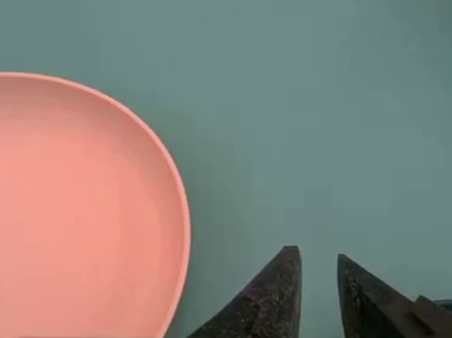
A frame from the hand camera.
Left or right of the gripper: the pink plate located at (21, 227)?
left
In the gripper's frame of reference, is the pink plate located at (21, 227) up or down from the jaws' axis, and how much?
down: 0.030 m
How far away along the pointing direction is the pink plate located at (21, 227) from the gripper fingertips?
0.082 m
